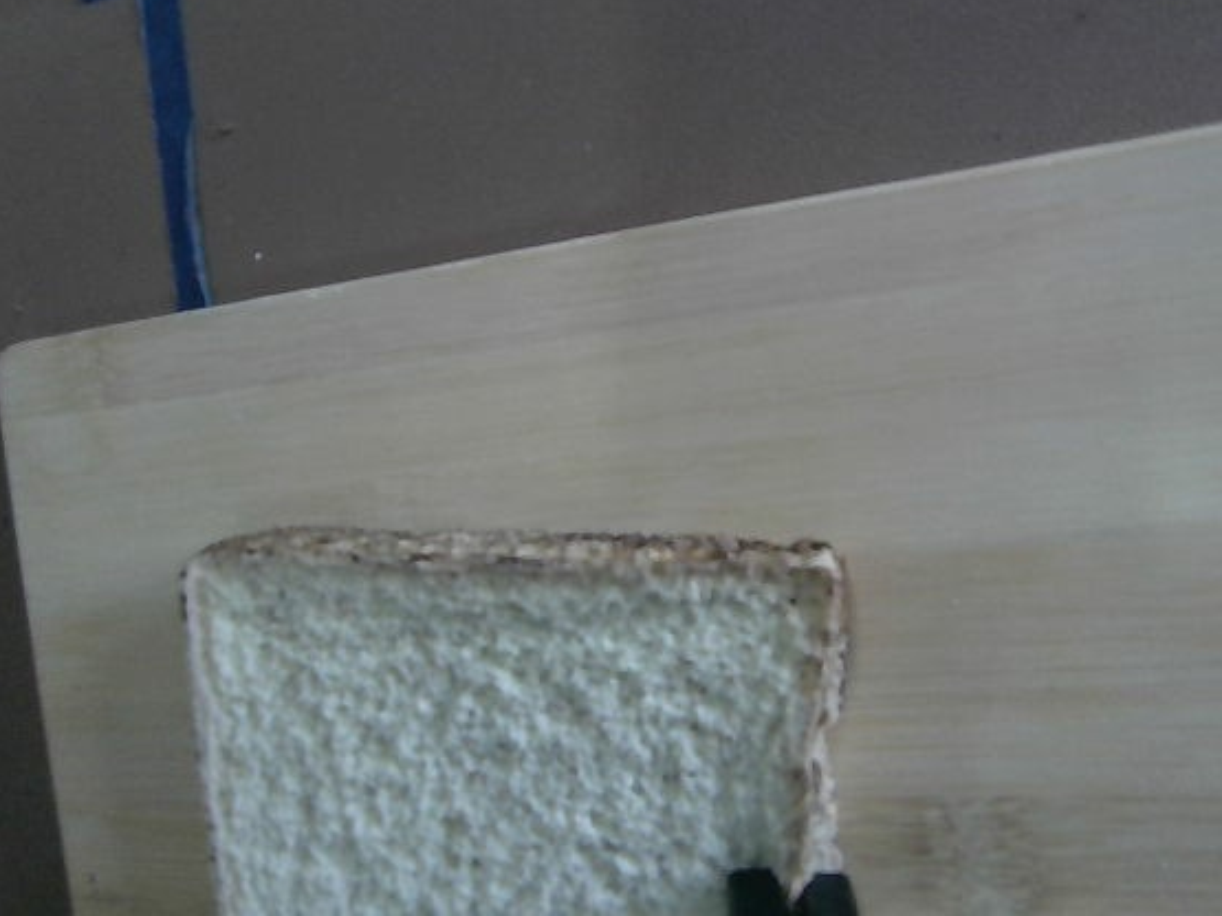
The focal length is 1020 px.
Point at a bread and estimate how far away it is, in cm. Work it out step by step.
Pixel: (494, 723)
Edges: (197, 722), (831, 722)
Apparent span = 831 − 197 = 634 px
Real span ≈ 10.6 cm
Depth = focal length × real span ÷ apparent span = 1020 × 10.6 ÷ 634 = 17.1 cm
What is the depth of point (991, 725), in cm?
15.3
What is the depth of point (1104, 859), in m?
0.15
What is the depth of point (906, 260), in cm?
15.5
